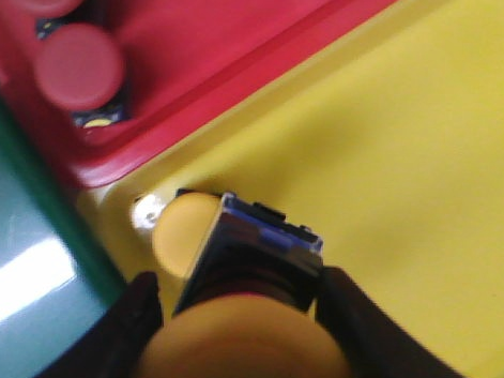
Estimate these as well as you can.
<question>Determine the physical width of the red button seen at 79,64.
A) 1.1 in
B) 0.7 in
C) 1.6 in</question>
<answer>C)</answer>
